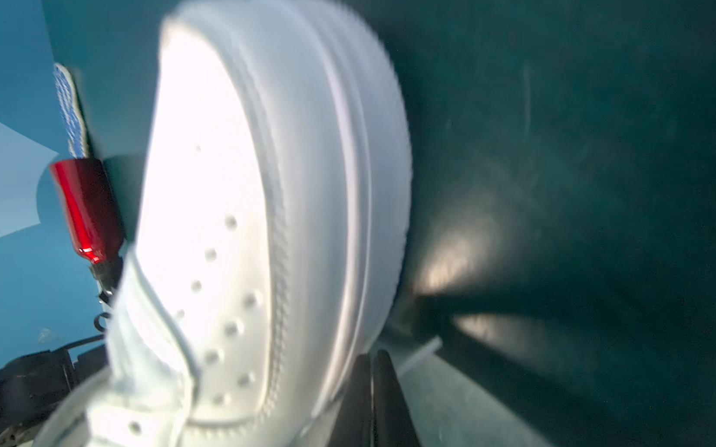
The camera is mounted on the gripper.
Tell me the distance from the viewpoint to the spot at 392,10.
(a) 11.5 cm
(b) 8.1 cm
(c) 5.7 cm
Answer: b
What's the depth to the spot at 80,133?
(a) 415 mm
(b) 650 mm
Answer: a
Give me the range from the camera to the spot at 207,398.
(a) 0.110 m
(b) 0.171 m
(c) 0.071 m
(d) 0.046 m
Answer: c
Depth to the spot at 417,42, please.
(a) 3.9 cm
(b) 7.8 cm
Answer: b
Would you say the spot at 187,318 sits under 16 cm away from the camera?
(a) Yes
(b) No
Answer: a
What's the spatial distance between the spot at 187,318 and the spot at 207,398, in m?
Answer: 0.019 m
